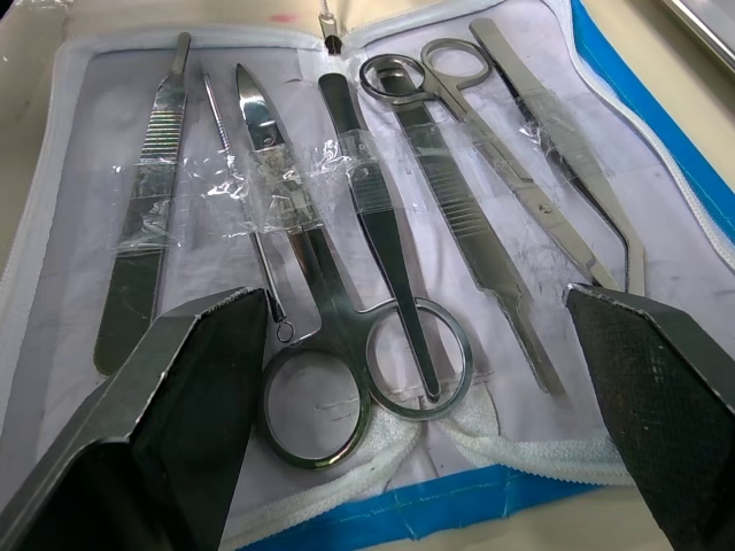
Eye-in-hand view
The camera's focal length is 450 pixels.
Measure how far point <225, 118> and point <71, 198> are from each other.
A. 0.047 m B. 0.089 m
A
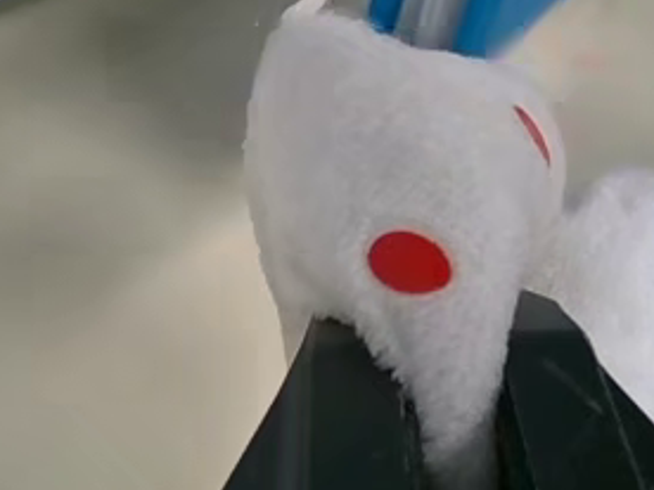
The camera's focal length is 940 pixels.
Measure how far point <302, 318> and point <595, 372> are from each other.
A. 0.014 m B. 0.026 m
B
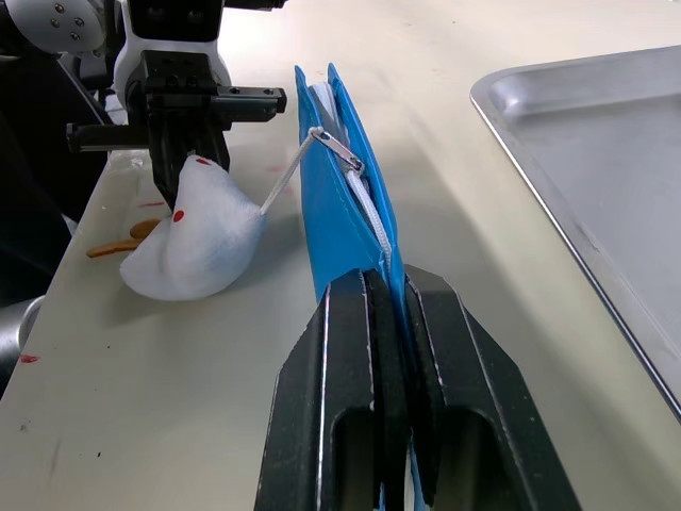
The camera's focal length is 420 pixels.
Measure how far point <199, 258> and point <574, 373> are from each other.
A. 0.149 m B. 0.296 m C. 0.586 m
A
